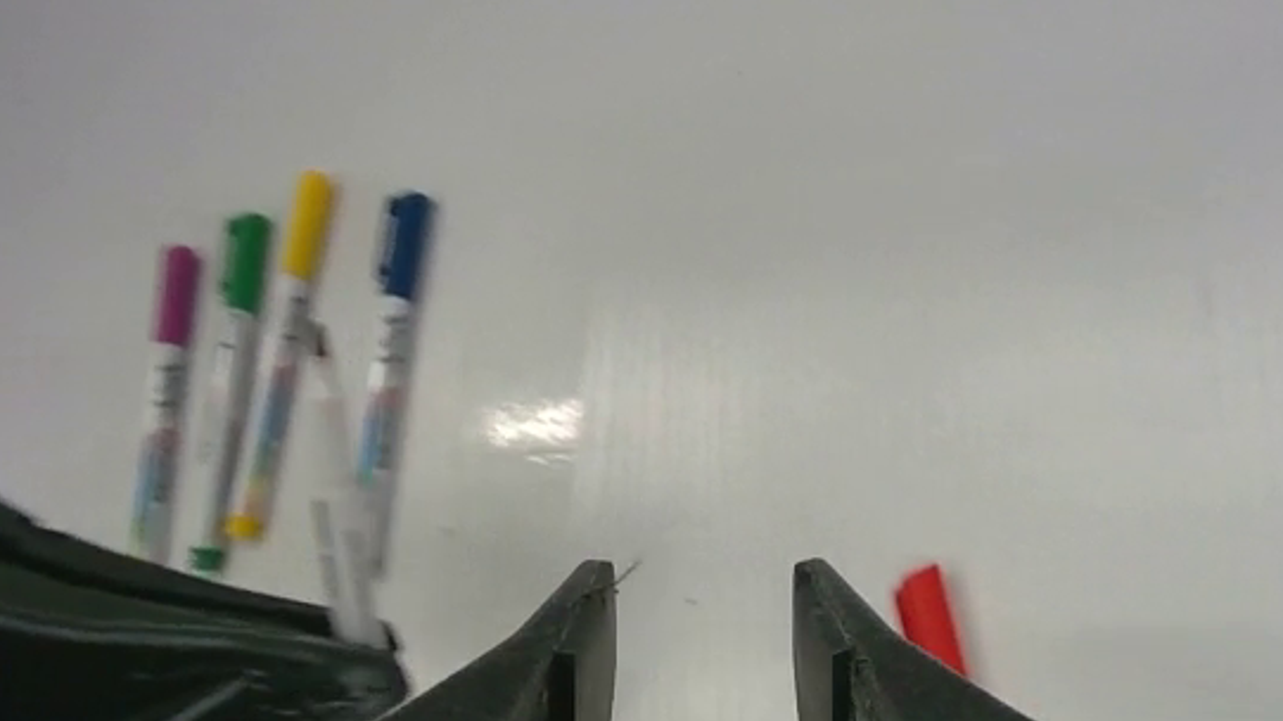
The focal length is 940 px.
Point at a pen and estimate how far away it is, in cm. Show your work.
Location: (406, 214)
Opposite edges: (369, 504), (412, 192)
Apparent size = sqrt((412 - 369)^2 + (504 - 192)^2) = 315 px
Physical size ≈ 11.4 cm
Depth = focal length * physical size / apparent size = 940 * 11.4 / 315 = 34.0 cm
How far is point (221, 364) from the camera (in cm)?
34.7
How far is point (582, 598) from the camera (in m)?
0.122
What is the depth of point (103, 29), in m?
0.437
